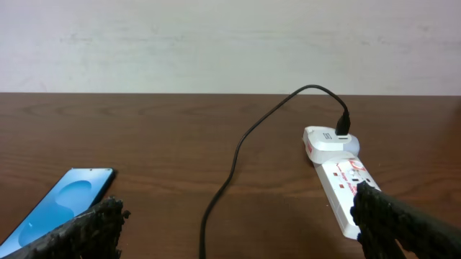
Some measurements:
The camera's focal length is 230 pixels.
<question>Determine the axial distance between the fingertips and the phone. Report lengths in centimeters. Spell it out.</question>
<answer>nineteen centimetres</answer>
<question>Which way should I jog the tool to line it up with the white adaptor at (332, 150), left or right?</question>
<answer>right</answer>
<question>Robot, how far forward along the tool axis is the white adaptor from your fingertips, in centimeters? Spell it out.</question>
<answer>twenty-one centimetres</answer>
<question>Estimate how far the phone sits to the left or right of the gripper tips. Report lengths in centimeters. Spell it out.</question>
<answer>twenty-one centimetres left</answer>
